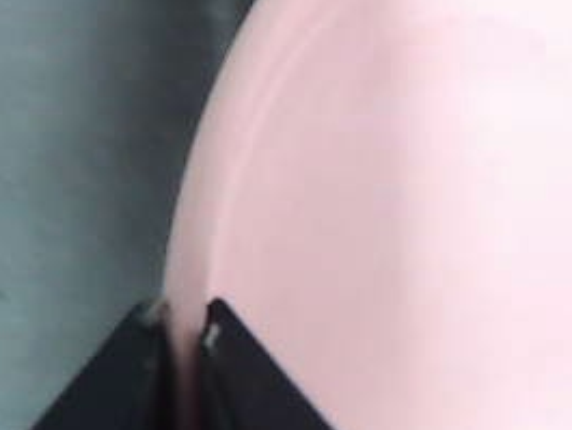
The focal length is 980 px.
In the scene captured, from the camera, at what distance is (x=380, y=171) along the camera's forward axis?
0.174 meters

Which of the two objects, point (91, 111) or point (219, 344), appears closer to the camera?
point (219, 344)

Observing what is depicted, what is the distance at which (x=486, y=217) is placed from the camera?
0.623 feet

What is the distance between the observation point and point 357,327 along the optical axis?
169 mm

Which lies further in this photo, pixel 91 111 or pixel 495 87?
pixel 91 111

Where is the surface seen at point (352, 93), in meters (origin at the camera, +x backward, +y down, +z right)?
(-0.168, -0.021, 0.011)

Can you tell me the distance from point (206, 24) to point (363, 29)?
252 mm

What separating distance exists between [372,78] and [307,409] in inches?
3.41

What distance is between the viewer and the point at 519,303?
19.4cm

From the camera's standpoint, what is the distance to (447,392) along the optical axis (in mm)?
182

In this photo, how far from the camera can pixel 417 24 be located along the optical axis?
0.583ft

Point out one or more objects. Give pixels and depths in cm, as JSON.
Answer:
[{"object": "pink plate", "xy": [512, 230], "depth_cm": 19.4}]

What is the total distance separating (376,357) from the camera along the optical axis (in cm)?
17.2

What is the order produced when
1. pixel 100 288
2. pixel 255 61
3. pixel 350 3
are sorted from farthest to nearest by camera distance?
pixel 100 288 → pixel 350 3 → pixel 255 61

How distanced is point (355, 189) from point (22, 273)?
0.242m

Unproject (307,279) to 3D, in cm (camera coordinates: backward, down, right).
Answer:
(-16.1, 1.0, 0.3)

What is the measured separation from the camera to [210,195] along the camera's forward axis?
0.421 feet
